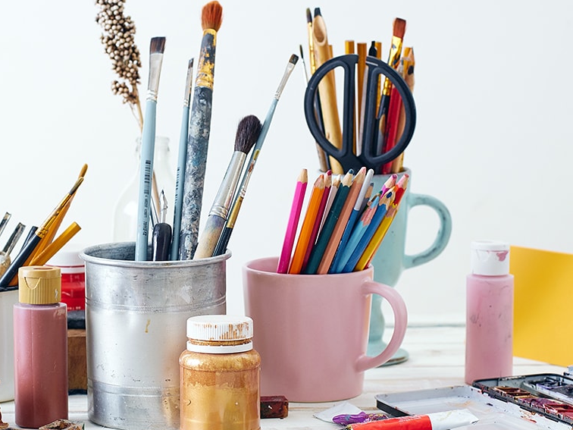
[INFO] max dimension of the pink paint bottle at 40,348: 95 millimeters
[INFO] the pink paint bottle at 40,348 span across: 31 millimeters
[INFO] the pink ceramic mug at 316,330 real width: 86 millimeters
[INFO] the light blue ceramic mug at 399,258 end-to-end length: 134 millimeters
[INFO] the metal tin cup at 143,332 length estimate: 100 millimeters
